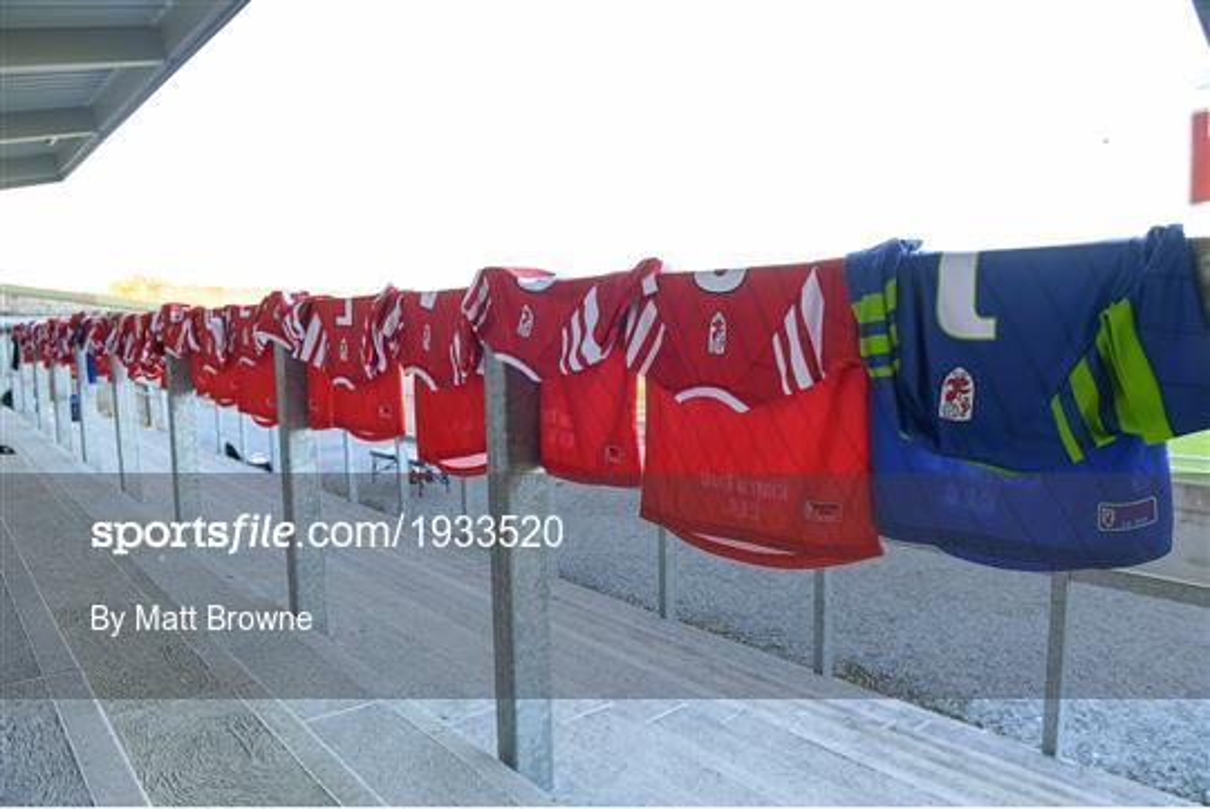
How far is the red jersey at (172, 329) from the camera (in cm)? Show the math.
Edge pixels: (172, 303), (172, 356)
Actual size ≈ 34.8 cm
Size in the image = 356 − 303 = 53 px
Focal length ≈ 850 px
Distance from the camera = focal length × actual size / size in the image = 850 × 34.8 / 53 = 558.1 cm
